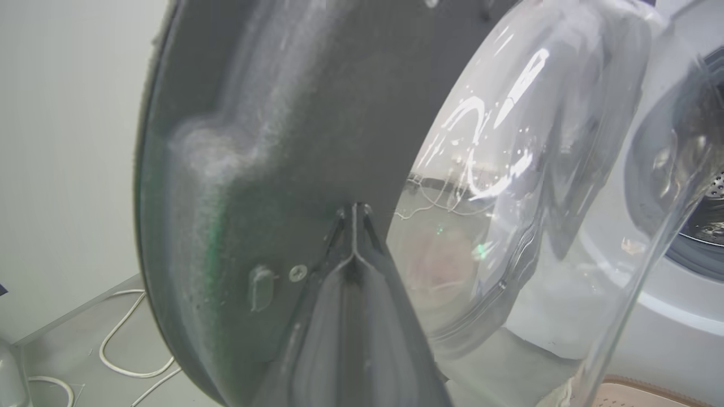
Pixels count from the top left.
1. The spot at pixel (662, 362) — depth, in mm?
431 millimetres or so.
2. How far is the spot at pixel (666, 324) from where the picture was taken, in mm?
It's about 407 millimetres away.
3. How far is the spot at pixel (666, 324) located from the spot at pixel (660, 277), in mm?
About 81 millimetres.
4. is the camera less than 800 millimetres away from the spot at pixel (656, 309)
(Y/N)
Y.
5. How far are the spot at pixel (656, 309) and the spot at pixel (662, 362) from each other, in mm?
About 113 millimetres.
6. How far does the camera sit from the spot at pixel (660, 277), in mm?
402 millimetres.
